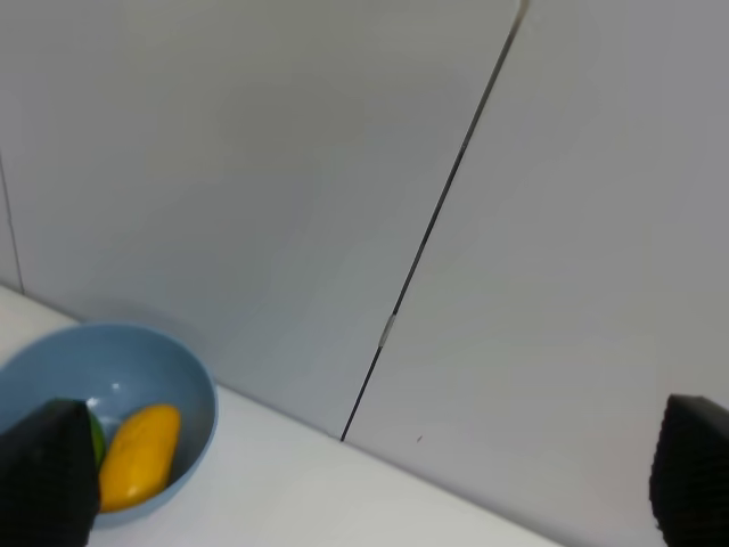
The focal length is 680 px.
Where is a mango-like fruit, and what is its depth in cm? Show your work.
Pixel: (140, 457)
Edges: (108, 451), (169, 467)
Apparent size = sqrt((169 - 108)**2 + (467 - 451)**2) = 63 px
True size ~ 5.6 cm
Depth = focal length * true size / apparent size = 680 * 5.6 / 63 = 60.4 cm
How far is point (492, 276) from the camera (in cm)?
53.7
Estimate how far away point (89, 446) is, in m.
0.117
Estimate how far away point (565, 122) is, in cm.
43.7
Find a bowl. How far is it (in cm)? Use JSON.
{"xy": [115, 362], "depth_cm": 69.1}
